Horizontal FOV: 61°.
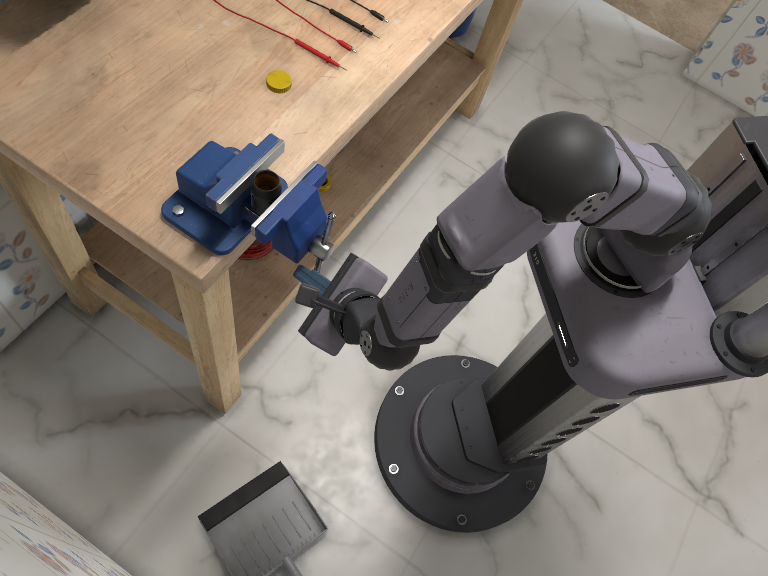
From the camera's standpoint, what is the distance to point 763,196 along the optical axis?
0.775 meters

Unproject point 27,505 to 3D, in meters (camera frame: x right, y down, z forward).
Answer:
(-0.701, 0.428, 1.282)

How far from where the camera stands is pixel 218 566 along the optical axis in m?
1.579

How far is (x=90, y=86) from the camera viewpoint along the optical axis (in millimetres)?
1084

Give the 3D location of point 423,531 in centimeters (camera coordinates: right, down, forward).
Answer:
(10.3, 63.2, 169.2)

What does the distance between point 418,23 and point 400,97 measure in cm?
76.5

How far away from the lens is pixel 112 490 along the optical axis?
5.311ft

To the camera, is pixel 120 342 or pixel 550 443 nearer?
pixel 550 443

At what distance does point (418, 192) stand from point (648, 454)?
1.077 m

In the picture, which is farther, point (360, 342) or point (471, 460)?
point (471, 460)

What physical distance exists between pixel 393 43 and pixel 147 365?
3.567 feet

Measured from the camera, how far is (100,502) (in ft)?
5.256

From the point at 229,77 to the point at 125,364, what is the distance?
954 millimetres

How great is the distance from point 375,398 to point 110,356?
28.86 inches

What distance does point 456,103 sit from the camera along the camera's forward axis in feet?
6.984

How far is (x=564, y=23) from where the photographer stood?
2708mm

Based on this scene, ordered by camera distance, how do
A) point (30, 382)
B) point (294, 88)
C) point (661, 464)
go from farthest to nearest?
1. point (661, 464)
2. point (30, 382)
3. point (294, 88)

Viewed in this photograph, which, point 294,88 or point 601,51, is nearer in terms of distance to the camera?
point 294,88

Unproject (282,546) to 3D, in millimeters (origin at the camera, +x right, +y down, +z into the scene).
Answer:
(-252, 642, 1619)

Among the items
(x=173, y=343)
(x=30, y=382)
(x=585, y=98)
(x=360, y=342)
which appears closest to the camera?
(x=360, y=342)

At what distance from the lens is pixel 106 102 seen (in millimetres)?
1074

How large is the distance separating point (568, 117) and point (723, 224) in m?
0.433

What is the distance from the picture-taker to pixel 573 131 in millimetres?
512
